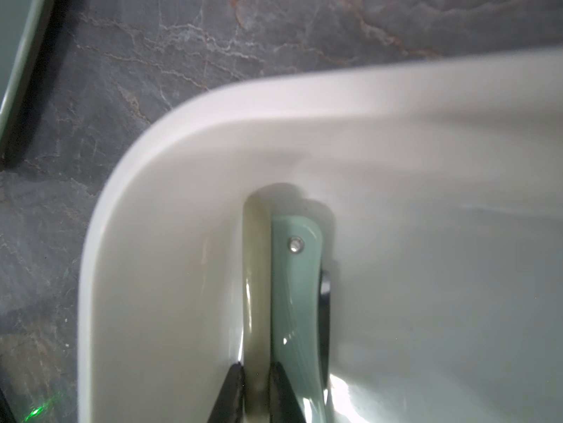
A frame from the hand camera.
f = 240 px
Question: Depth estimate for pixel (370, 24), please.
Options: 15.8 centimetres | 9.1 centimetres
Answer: 9.1 centimetres

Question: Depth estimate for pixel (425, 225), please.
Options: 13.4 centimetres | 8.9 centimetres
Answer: 8.9 centimetres

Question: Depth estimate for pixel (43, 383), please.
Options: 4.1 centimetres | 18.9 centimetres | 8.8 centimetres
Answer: 18.9 centimetres

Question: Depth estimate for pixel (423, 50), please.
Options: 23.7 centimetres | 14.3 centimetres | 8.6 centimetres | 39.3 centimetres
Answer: 8.6 centimetres

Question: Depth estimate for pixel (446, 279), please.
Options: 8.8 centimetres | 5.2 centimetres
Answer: 8.8 centimetres

